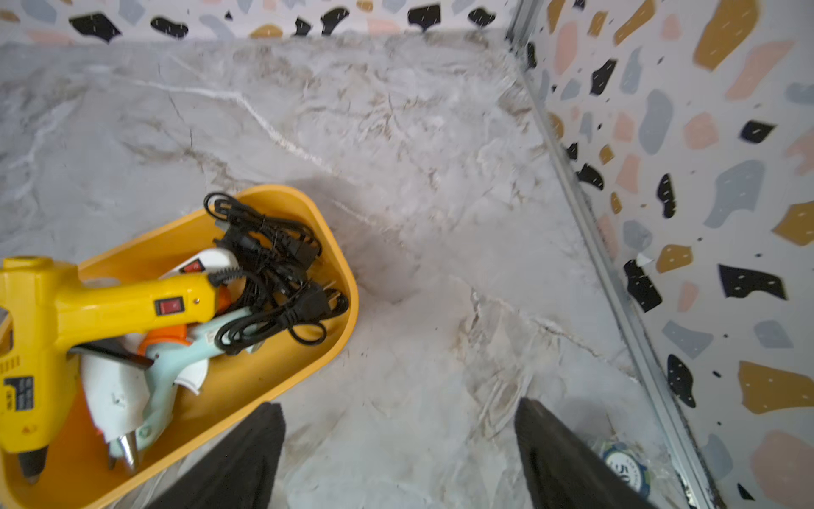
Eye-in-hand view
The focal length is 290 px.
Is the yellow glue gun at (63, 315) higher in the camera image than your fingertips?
yes

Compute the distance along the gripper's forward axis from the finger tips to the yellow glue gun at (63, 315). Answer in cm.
6.9 centimeters

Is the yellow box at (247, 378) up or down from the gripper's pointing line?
down

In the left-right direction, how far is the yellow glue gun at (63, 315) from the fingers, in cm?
19.7 centimeters to the left

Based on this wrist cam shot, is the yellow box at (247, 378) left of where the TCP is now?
yes

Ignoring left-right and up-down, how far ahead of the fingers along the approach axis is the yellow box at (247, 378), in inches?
4.7 inches

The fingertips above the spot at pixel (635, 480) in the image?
yes

